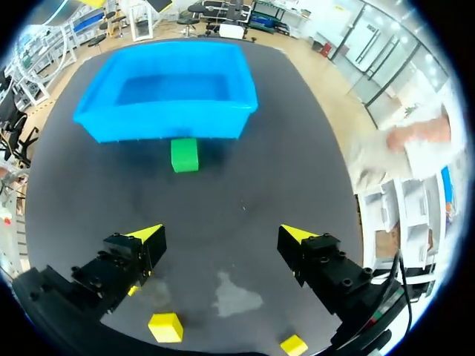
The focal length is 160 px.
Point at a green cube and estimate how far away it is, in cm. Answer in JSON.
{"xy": [183, 147], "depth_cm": 17.2}
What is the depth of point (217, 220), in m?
0.173
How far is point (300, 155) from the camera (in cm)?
22.4
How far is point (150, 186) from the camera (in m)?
0.174
